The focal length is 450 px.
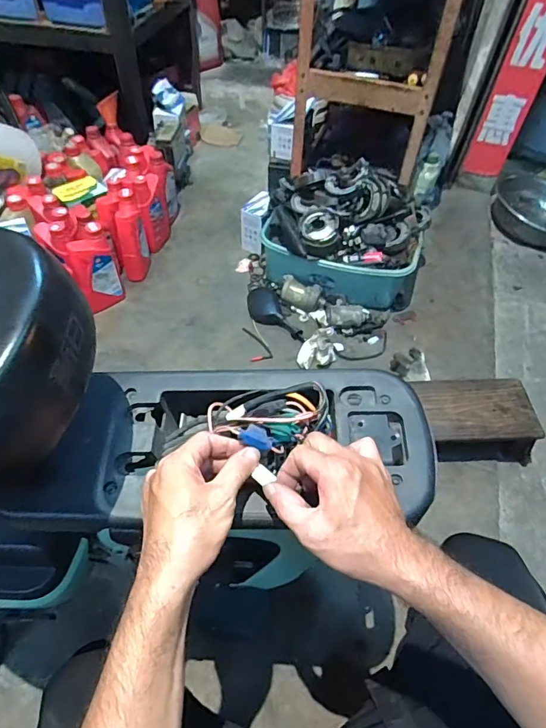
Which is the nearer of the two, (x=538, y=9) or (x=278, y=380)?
(x=278, y=380)

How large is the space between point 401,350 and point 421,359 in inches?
2.85

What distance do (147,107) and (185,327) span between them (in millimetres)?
927

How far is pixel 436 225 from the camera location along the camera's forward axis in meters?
1.669

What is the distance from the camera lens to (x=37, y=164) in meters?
1.378

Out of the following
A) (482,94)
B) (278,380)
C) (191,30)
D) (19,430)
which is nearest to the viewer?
(19,430)

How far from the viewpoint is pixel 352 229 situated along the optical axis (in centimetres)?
125.8

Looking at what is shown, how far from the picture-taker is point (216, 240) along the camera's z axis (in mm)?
1576

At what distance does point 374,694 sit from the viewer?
0.470 metres

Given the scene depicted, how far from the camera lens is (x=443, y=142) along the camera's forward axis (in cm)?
177.1

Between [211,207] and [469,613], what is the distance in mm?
1701

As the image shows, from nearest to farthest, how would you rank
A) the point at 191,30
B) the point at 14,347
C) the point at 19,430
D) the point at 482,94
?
the point at 14,347, the point at 19,430, the point at 482,94, the point at 191,30

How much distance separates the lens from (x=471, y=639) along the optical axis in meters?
0.293

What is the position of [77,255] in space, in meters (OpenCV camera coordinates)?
(-0.513, -0.279, 1.183)

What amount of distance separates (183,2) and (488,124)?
126.3 cm

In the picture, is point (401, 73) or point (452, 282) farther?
point (452, 282)

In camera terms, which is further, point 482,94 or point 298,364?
point 482,94

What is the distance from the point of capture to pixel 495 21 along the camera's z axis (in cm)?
156.8

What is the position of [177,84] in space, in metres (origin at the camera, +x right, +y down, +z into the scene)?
(-0.422, -1.217, 2.058)

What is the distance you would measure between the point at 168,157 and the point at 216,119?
73.7 centimetres

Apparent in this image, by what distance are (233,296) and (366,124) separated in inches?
37.89

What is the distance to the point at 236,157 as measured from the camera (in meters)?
2.004

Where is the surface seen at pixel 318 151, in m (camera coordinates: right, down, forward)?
(0.164, -0.774, 1.718)
